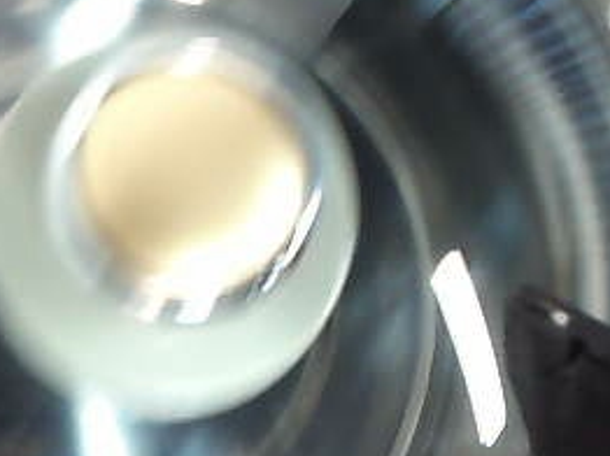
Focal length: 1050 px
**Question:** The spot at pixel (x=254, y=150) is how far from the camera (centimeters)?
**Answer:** Approx. 17.9 centimeters

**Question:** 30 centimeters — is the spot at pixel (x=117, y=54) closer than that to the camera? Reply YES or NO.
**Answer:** YES

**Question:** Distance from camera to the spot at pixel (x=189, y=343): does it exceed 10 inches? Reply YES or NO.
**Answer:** NO

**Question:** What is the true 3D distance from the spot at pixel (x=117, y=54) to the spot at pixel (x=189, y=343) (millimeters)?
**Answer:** Approx. 51 millimeters

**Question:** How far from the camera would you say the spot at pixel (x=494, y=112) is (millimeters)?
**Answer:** Approx. 271 millimeters

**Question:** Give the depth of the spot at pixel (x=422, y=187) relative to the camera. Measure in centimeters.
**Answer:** Approx. 29.9 centimeters

